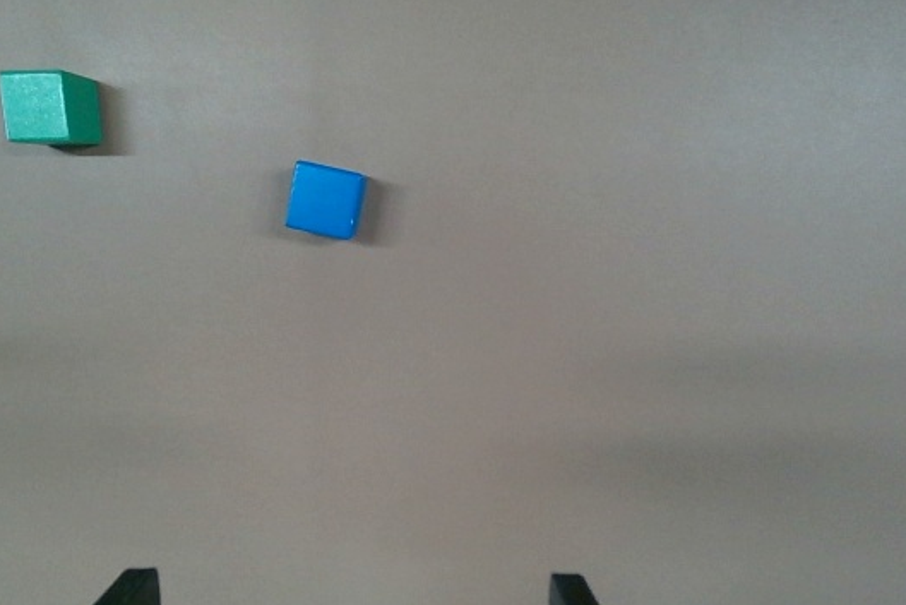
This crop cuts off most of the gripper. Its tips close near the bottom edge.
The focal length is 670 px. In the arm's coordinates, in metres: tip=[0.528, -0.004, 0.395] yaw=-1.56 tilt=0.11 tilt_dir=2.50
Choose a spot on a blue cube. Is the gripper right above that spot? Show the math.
Blue cube: at (326, 192)
Where the gripper would land: (420, 321)
Gap right in the picture ≈ -0.067 m
Gap up in the picture ≈ 0.105 m
Picture right, in the arm's axes = (cos(yaw), sin(yaw)) = (cos(-1.56), sin(-1.56)) = (0.011, -1.000)
Picture up, in the arm's axes = (-sin(yaw), cos(yaw)) = (1.000, 0.011)
Move = gap right · picture right + gap up · picture up = -0.067 · (0.011, -1.000) + 0.105 · (1.000, 0.011) = (0.104, 0.068) m
Goal = tip + move = (0.528, -0.004) + (0.104, 0.068) = (0.632, 0.064) m
Length of the move = √(0.104² + 0.068²) = 0.124 m
Lined up (within 0.02 m)? 0.124 ≥ 0.02, so no
